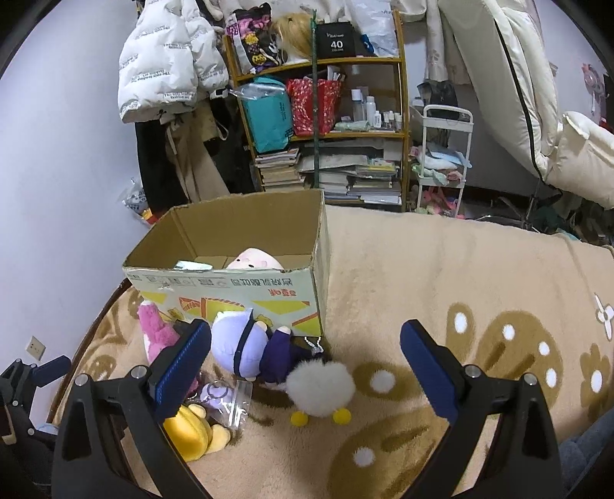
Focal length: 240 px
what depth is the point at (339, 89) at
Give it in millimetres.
787 mm
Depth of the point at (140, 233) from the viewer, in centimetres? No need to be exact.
103 cm
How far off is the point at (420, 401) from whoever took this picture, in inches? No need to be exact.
7 in
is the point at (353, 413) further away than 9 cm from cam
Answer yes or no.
yes
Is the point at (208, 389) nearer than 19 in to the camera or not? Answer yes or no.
yes
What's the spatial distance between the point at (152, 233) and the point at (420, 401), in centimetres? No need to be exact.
40 cm
